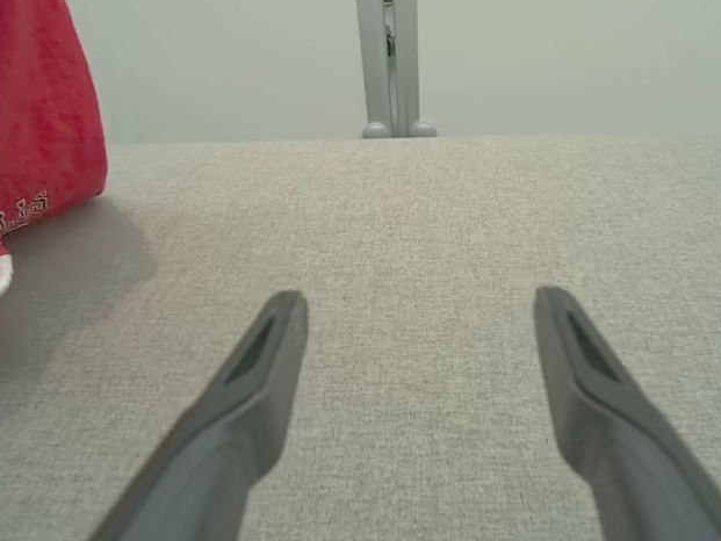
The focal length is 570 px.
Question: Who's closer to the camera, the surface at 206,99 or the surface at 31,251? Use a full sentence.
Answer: From the camera's viewpoint, the closer of the surface at 206,99 and the surface at 31,251 is the surface at 31,251.

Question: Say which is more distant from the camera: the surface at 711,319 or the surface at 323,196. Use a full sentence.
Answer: Between the surface at 711,319 and the surface at 323,196, the one lying at greater depth is the surface at 323,196.

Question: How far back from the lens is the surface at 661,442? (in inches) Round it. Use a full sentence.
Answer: In camera coordinates, the surface at 661,442 has a depth of 3 inches.

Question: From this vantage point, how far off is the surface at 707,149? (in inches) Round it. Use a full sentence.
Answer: In camera coordinates, the surface at 707,149 has a depth of 16 inches.

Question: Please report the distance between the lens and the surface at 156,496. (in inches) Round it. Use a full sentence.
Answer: The z-distance from the camera to the surface at 156,496 is 3 inches.

